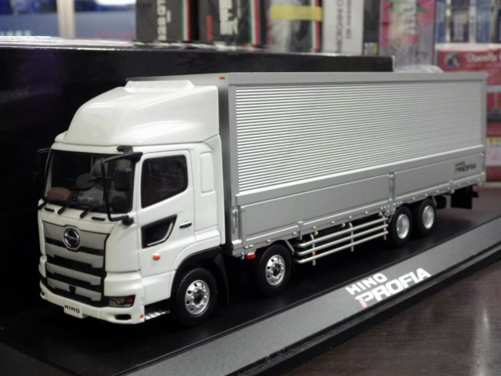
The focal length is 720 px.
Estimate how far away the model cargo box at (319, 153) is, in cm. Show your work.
Endpoints: (187, 78), (487, 76)
Real size ≈ 15.2 cm
Apparent size = √((487 - 187)² + (78 - 76)²) = 300 px
Depth = focal length × real size / apparent size = 720 × 15.2 / 300 = 36.5 cm
